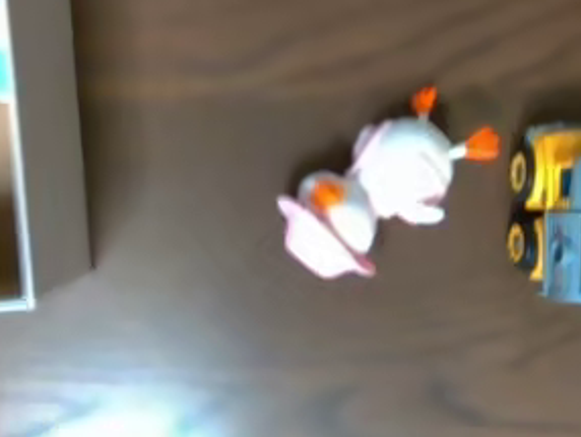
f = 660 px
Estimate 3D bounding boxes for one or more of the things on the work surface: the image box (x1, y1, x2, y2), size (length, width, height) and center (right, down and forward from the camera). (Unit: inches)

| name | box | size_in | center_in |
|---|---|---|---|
| white plush duck toy | [278, 87, 500, 278] | [4.9, 2.4, 2.2] | [2.0, -0.7, 14.8] |

